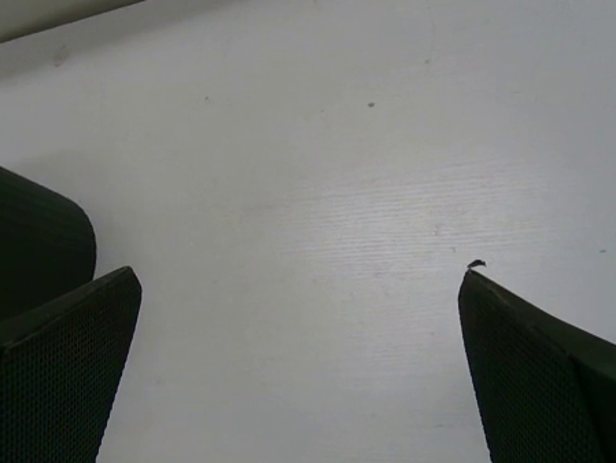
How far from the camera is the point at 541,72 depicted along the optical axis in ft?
1.697

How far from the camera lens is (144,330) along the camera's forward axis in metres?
0.609

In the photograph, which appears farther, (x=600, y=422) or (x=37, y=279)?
(x=37, y=279)

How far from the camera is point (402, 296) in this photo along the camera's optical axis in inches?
20.30

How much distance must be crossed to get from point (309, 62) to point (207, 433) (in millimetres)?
417

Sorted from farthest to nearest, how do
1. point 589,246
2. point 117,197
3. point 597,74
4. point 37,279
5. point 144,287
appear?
point 117,197 → point 144,287 → point 37,279 → point 597,74 → point 589,246

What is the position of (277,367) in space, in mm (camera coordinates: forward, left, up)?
(544, 30, -136)

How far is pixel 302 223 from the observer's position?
0.570 meters

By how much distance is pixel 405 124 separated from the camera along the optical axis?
55.5cm

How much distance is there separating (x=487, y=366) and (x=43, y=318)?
0.096 m

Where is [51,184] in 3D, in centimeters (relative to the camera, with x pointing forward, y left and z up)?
(71.1, 33.8, 6.2)

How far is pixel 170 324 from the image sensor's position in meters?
0.599

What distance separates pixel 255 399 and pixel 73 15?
0.594 m

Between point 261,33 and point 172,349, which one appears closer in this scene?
point 172,349

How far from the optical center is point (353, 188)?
0.559 meters

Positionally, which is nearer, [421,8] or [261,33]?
[421,8]

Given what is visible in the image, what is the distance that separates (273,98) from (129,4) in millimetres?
295

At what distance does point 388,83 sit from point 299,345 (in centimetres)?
29.0

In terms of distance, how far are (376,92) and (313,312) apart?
0.795ft

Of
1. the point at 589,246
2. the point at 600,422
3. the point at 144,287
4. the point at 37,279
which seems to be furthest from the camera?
the point at 144,287

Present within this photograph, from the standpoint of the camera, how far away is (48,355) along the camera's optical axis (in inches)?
4.05

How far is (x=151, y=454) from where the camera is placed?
1.878 feet

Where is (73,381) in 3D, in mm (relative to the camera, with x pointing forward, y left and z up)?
(113, 49, -31)
